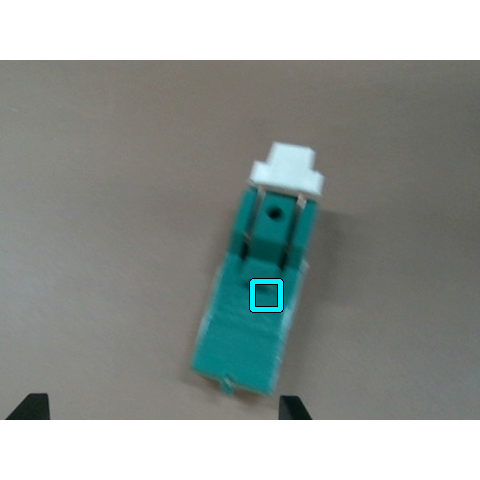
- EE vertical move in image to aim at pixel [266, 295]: up
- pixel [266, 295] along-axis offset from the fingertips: 55 mm
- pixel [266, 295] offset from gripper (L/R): 53 mm right
